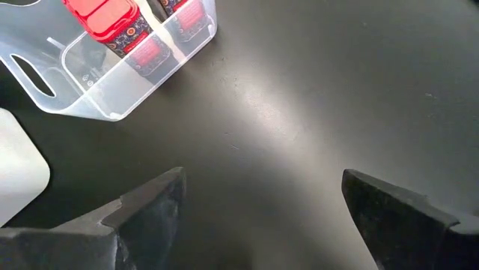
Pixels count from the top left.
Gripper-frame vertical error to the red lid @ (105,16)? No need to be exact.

Go 0.08 meters up.

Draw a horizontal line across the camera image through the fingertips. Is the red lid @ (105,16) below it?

No.

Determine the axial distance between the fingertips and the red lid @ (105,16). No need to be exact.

The red lid @ (105,16): 0.13 meters.

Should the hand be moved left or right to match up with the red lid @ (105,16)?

Confirmed: left.

